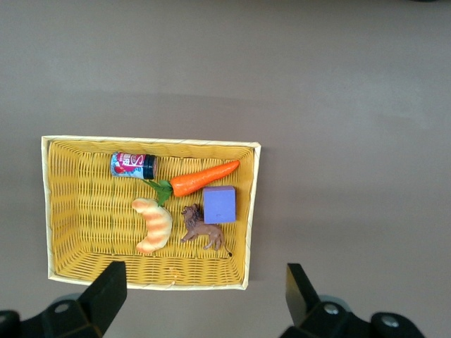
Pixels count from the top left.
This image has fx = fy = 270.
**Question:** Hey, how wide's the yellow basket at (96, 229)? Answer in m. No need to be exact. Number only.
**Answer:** 0.38

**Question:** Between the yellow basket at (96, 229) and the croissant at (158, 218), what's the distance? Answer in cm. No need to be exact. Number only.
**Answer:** 14

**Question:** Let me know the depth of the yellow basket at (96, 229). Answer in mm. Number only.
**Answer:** 564

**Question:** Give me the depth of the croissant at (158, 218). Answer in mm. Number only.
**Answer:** 535

